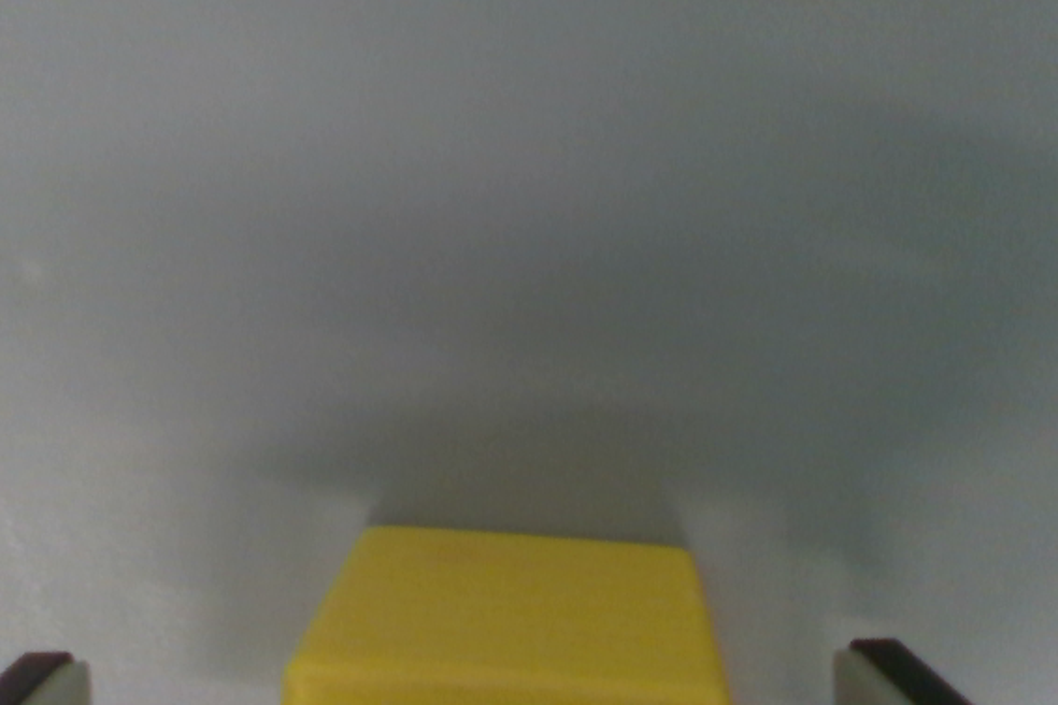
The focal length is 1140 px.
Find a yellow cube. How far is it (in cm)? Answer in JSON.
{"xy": [436, 616], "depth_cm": 12.2}
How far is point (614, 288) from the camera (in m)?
0.146
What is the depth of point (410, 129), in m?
0.146
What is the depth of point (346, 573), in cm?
13.4
